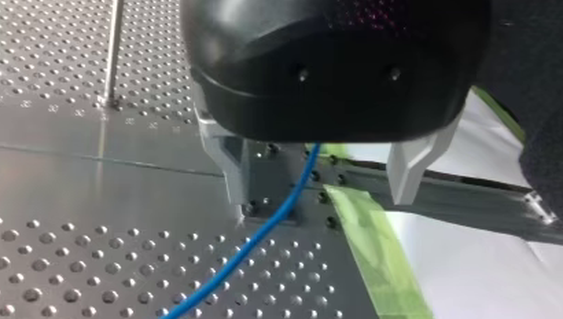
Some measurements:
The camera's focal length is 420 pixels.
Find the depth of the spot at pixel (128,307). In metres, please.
It's roughly 0.245 metres from the lens.
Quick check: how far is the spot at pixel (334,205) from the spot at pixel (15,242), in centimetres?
24.5 centimetres or so.
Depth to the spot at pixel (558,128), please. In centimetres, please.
It's about 54.7 centimetres away.
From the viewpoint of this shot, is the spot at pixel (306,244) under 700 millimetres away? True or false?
true
